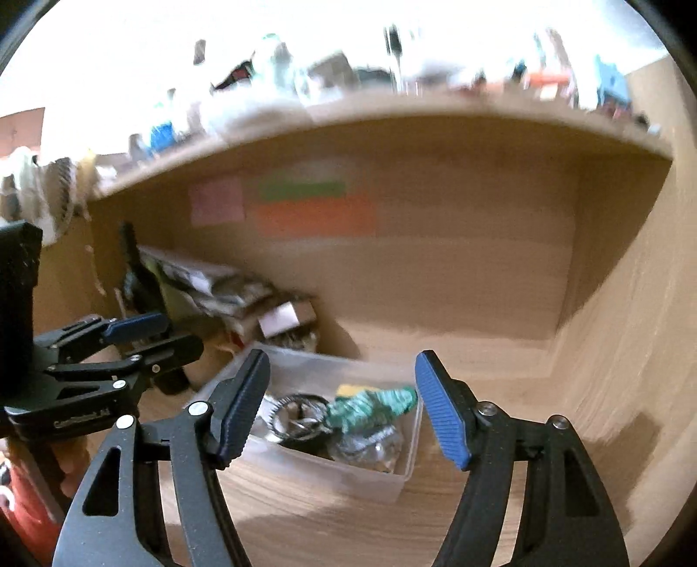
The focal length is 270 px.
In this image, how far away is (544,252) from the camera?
12.35 inches

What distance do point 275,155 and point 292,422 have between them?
12.40 inches

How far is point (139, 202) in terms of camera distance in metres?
0.417

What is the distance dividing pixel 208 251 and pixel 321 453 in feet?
1.463

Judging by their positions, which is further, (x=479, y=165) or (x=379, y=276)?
(x=379, y=276)

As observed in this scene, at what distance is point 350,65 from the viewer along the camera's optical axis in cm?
14.3

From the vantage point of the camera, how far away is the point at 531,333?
1.189 feet

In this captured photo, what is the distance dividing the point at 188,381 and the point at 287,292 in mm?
240

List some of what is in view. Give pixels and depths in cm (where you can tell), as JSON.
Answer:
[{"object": "clear plastic bin", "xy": [348, 473]}, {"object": "pale wood-grain worktop", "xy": [501, 375], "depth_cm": 37.2}]

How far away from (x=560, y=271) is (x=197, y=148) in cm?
48.8

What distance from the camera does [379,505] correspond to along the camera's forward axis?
212 millimetres

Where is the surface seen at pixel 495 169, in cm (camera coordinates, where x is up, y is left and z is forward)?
(16.3, -21.0, 29.9)

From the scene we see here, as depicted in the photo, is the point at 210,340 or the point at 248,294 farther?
the point at 248,294

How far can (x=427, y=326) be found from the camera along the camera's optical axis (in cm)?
42.2

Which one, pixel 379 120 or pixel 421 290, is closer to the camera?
pixel 379 120

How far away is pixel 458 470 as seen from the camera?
9.37 inches

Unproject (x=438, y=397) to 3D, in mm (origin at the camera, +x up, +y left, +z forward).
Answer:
(-40, -36, 91)

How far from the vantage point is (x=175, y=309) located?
39.9 cm
